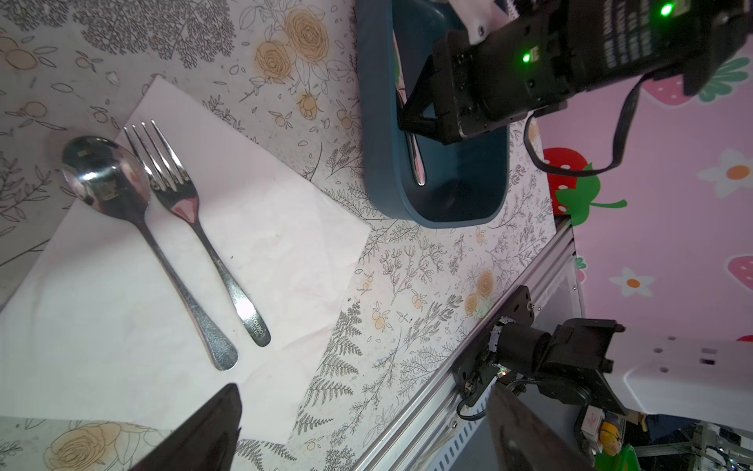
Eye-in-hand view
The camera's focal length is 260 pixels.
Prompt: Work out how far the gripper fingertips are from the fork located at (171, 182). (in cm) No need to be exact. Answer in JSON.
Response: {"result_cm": 18}

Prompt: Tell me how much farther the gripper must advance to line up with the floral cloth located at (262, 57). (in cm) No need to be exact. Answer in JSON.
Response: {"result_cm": 19}

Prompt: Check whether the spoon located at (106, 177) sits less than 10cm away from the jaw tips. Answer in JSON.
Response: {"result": false}

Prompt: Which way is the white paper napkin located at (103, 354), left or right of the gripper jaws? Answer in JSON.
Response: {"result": "left"}

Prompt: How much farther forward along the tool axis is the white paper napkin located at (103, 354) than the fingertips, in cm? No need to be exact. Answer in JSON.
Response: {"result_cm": 6}

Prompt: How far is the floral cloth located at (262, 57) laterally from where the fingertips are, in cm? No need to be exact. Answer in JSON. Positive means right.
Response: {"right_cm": -8}

